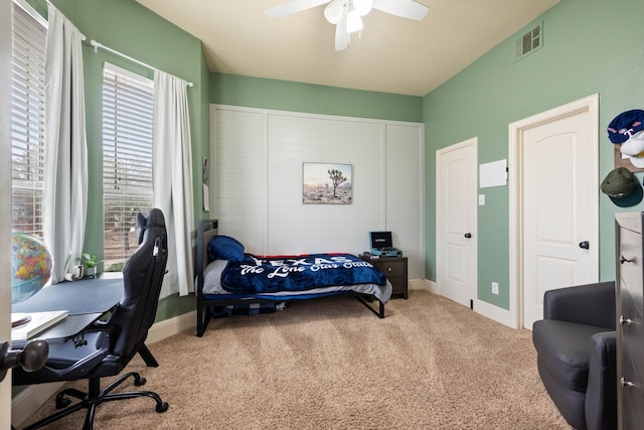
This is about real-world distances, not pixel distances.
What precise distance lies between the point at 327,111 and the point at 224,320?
3.01 meters

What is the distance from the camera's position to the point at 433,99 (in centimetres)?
399

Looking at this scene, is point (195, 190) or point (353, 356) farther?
point (195, 190)

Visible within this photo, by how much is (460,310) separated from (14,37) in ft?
14.5

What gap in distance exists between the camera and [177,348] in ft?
7.73

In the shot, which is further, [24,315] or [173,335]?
[173,335]

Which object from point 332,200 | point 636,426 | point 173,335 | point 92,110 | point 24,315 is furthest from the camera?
point 332,200

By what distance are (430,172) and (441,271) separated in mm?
1446

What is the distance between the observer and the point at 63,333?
106 centimetres

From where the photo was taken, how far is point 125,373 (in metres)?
2.00

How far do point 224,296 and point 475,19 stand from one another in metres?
3.53

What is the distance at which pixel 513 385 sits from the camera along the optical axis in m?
1.84

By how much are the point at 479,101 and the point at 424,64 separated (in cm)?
79

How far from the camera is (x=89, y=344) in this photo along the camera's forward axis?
4.73ft

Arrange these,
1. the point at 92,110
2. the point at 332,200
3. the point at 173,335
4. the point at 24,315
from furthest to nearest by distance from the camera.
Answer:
the point at 332,200, the point at 173,335, the point at 92,110, the point at 24,315

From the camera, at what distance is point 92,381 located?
5.10ft

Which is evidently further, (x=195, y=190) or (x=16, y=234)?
(x=195, y=190)

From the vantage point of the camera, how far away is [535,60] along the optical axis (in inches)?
99.3

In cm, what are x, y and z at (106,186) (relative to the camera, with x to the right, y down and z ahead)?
(-178, -23, 224)

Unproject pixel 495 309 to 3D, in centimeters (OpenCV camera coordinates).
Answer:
(189, 103, 295)

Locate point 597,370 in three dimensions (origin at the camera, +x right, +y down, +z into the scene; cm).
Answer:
(128, 72, 126)

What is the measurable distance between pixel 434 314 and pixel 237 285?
7.25 feet

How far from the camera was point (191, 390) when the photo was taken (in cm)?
182
